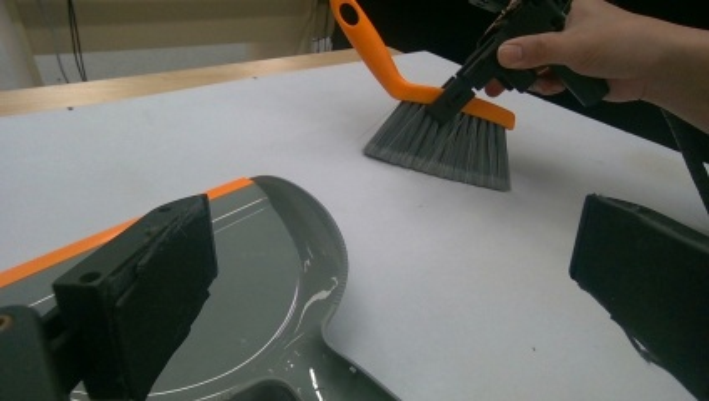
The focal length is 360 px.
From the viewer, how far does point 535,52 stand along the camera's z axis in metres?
0.273

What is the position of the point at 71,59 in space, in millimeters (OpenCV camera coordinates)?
(-952, -476, 1210)

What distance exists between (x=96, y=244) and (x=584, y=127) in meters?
0.601

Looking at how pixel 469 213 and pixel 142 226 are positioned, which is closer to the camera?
pixel 142 226

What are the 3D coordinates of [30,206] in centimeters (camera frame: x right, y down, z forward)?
(-20.6, 0.4, 22.9)

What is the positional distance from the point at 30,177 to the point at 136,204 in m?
0.077

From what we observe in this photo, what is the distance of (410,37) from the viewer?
1260mm

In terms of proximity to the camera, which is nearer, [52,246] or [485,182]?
[52,246]

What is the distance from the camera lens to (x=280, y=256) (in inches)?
9.15

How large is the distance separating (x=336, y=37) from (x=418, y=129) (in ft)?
4.679

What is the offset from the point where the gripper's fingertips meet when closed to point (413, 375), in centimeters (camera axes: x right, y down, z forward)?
(2.1, 8.8, 7.6)

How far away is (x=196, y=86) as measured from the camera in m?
0.432

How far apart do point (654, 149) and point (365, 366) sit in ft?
1.816

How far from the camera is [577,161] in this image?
434 millimetres

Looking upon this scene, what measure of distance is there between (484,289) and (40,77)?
154.4cm

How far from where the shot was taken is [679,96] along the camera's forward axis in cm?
28.3

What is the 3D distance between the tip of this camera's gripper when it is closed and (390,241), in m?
0.156

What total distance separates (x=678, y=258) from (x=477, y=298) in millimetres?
180

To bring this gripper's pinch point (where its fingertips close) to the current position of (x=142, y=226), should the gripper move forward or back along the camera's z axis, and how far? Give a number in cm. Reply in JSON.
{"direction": "back", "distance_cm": 3.9}

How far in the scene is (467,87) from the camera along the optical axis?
312 millimetres

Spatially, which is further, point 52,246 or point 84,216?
point 84,216

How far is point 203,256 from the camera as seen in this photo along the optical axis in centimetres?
8.2

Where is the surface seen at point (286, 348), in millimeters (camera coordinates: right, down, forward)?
(-32, 69, 169)

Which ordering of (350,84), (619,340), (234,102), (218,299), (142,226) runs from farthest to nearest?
(350,84), (234,102), (619,340), (218,299), (142,226)

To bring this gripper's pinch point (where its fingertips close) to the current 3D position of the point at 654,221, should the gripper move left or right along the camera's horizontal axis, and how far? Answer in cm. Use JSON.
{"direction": "right", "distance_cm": 4.8}

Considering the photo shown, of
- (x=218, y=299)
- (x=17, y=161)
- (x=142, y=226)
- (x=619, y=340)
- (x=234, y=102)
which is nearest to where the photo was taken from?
(x=142, y=226)

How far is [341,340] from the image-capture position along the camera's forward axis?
7.71 inches
